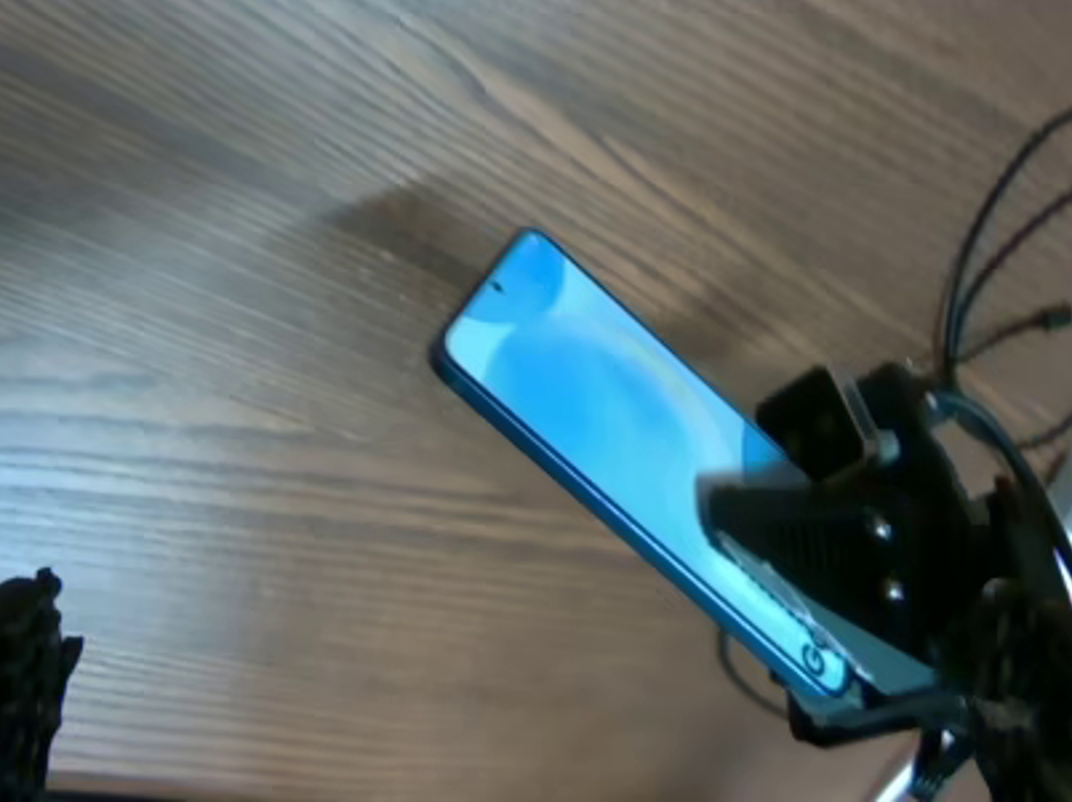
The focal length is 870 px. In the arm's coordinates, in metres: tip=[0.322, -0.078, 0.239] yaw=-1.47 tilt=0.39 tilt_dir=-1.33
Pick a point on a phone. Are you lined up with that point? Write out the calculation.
Phone: at (548, 353)
Spot straight below the gripper: (223, 160)
Error right in the picture ≈ 0.075 m
Error up in the picture ≈ -0.038 m
Picture right, in the arm's axes = (cos(yaw), sin(yaw)) = (cos(-1.47), sin(-1.47)) = (0.101, -0.995)
Picture up, in the arm's axes = (-sin(yaw), cos(yaw)) = (0.995, 0.101)
Move = error right * picture right + error up * picture up = 0.075 * (0.101, -0.995) + (-0.038) * (0.995, 0.101) = (-0.030, -0.078) m
New position = tip + move = (0.322, -0.078) + (-0.030, -0.078) = (0.292, -0.156) m
Length of the move = sqrt((-0.030)^2 + (-0.078)^2) = 0.084 m
Lined up (within 0.02 m)? 0.084 >= 0.02, so no
